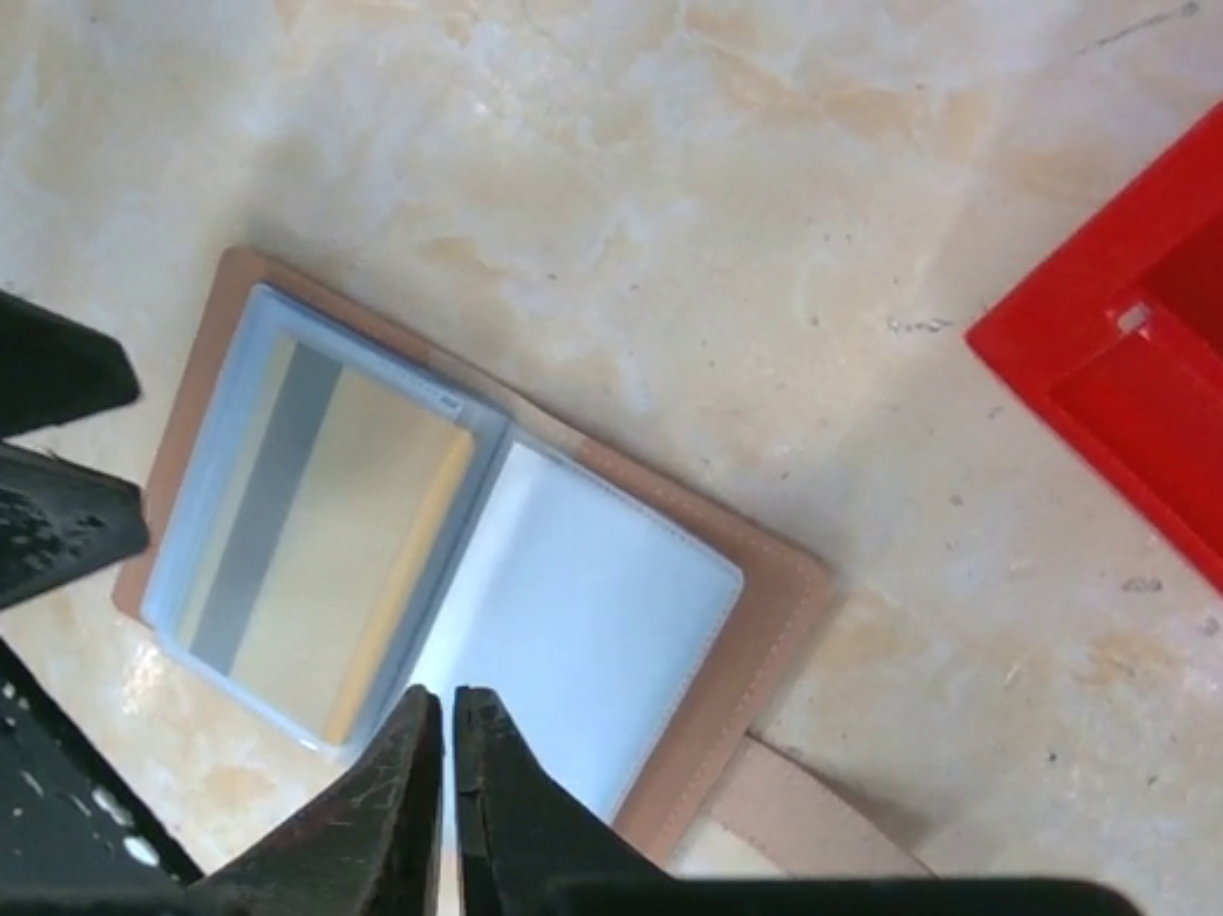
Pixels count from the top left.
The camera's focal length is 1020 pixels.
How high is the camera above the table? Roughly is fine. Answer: 21cm
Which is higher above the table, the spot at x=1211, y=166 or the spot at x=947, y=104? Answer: The spot at x=1211, y=166
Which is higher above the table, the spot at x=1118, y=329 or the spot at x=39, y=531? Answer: The spot at x=39, y=531
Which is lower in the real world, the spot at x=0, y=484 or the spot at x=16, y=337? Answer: The spot at x=16, y=337
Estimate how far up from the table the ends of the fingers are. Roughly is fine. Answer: 8cm
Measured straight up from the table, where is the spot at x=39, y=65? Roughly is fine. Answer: 0cm
